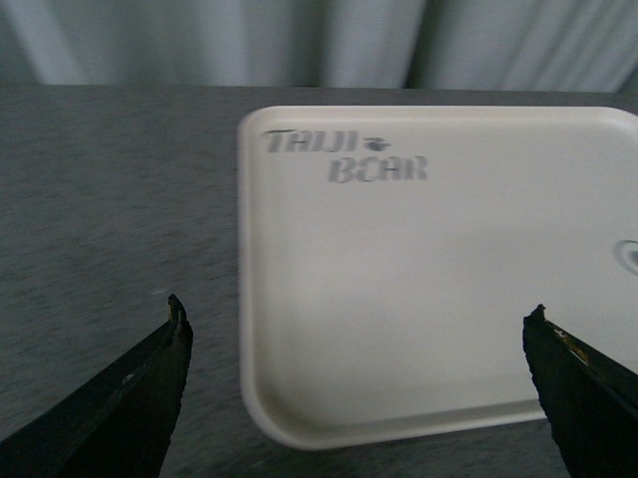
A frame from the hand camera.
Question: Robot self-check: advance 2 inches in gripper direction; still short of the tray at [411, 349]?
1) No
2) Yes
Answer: 2

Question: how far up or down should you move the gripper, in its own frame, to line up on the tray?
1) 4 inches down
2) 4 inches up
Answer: 1

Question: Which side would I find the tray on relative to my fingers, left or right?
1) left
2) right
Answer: 2

